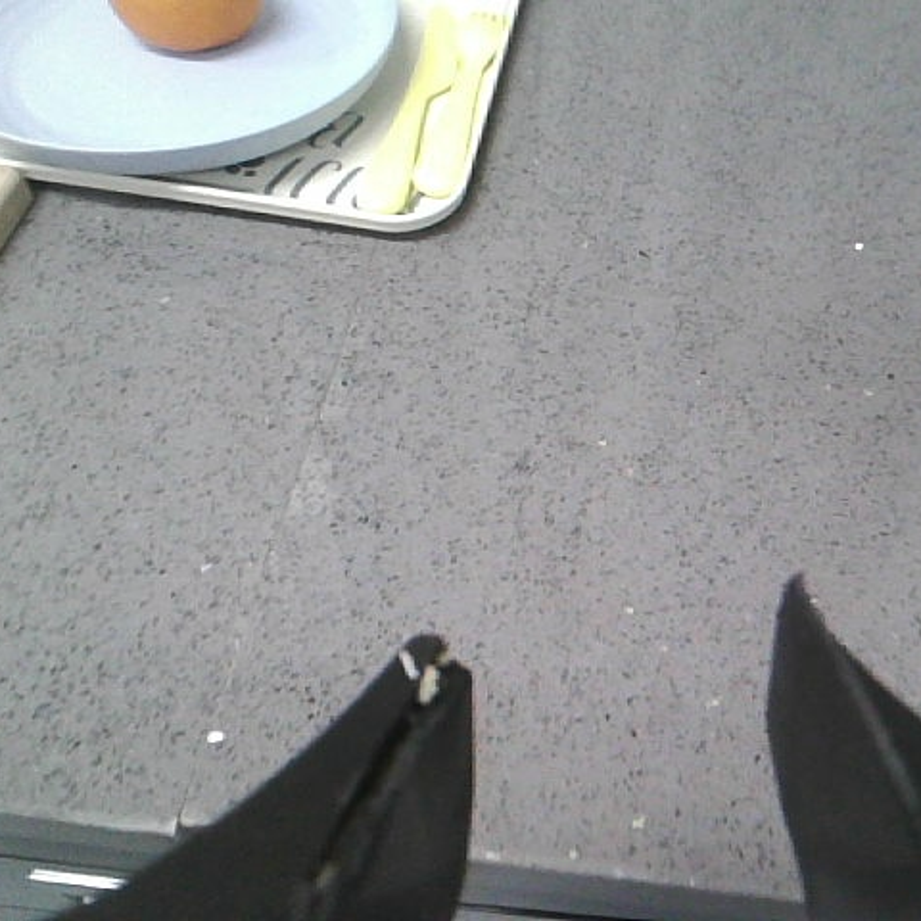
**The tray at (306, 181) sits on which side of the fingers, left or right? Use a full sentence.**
With the gripper as reference, the tray at (306, 181) sits to the left.

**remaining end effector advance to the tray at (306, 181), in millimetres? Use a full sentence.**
The remaining forward travel before the fingers are even with the tray at (306, 181) is 363 mm.

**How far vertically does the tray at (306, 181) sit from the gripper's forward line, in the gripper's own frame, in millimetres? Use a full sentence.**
In the tool frame, the tray at (306, 181)'s up/down displacement from the approach line is 27 mm up.

